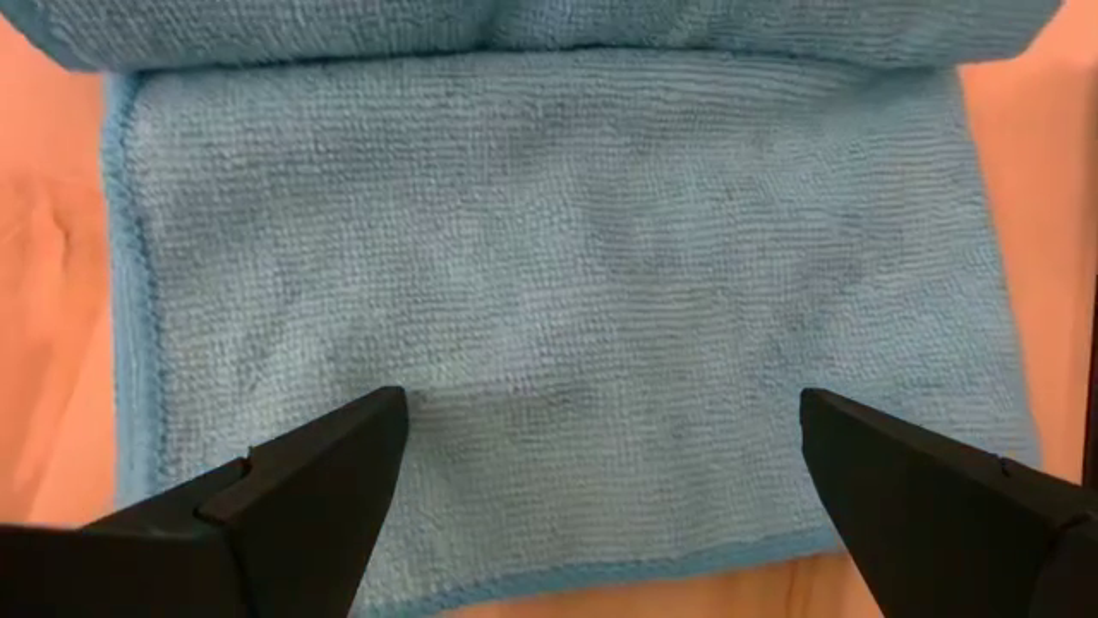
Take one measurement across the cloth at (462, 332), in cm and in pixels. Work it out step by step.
True size: about 19.6 cm
Endpoints: (116, 353), (1005, 301)
Apparent size = sqrt((1005 - 116)^2 + (353 - 301)^2) = 891 px
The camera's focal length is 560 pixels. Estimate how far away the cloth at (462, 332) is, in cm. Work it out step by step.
Distance = focal length * true size / apparent size = 560 * 19.6 / 891 = 12.3 cm
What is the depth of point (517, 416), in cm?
10.9
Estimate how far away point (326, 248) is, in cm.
10.6
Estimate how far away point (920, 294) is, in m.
0.14
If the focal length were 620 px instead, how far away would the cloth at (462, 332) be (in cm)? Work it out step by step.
Distance = focal length * true size / apparent size = 620 * 19.6 / 891 = 13.6 cm
